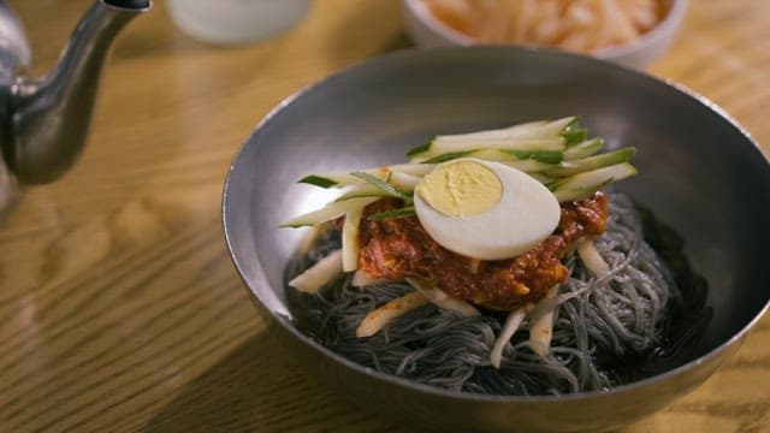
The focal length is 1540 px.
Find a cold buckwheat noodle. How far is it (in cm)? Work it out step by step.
Position in the image: (582, 324)
Edges: (304, 331), (705, 309)
Span in pixels = √((705 - 304)² + (331 - 309)²) = 402 px
Physical span ≈ 15.2 cm
Distance from the camera = focal length × physical span / span in pixels = 1540 × 15.2 / 402 = 58.2 cm
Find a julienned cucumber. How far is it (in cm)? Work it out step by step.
Position in the image: (501, 140)
Edges: (408, 153), (575, 119)
Span in pixels = √((575 - 408)² + (153 - 119)²) = 170 px
Physical span ≈ 6.8 cm
Distance from the camera = focal length × physical span / span in pixels = 1540 × 6.8 / 170 = 61.6 cm
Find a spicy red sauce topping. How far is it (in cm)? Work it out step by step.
Position in the image: (467, 272)
Edges: (359, 257), (604, 229)
Span in pixels = √((604 - 359)² + (257 - 229)²) = 247 px
Physical span ≈ 9.2 cm
Distance from the camera = focal length × physical span / span in pixels = 1540 × 9.2 / 247 = 57.4 cm
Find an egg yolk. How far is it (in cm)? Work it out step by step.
Position in the image: (461, 189)
Edges: (415, 189), (502, 188)
Span in pixels = √((502 - 415)² + (189 - 188)²) = 87 px
Physical span ≈ 3.2 cm
Distance from the camera = focal length × physical span / span in pixels = 1540 × 3.2 / 87 = 56.6 cm
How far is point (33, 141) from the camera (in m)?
0.625
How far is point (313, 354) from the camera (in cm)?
52.9
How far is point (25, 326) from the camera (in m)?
0.619
